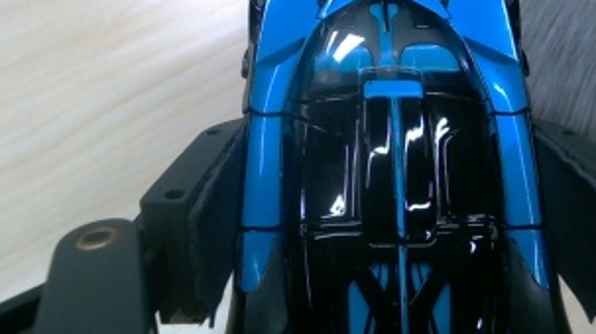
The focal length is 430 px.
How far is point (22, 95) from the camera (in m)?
0.191
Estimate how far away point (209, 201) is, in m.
0.069
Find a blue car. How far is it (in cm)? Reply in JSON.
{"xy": [392, 262], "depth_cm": 7.4}
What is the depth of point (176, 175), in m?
0.071
